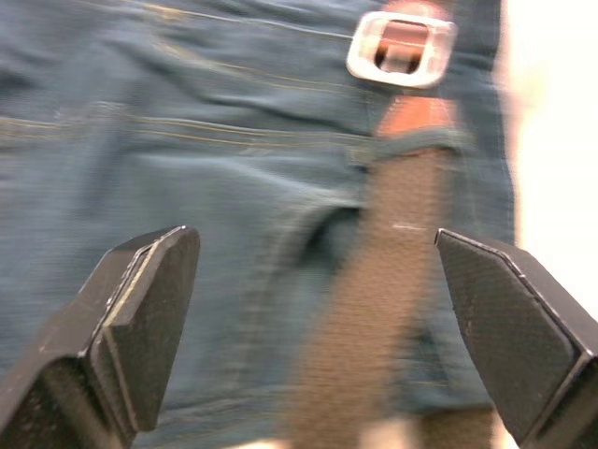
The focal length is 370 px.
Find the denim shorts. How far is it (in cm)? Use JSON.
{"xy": [217, 117], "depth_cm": 22.0}
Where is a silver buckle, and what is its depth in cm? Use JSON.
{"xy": [358, 51], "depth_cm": 23.1}
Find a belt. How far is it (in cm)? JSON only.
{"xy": [402, 46], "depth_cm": 23.1}
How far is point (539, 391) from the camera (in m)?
0.066
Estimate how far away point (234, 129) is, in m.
0.216
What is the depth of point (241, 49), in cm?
24.7
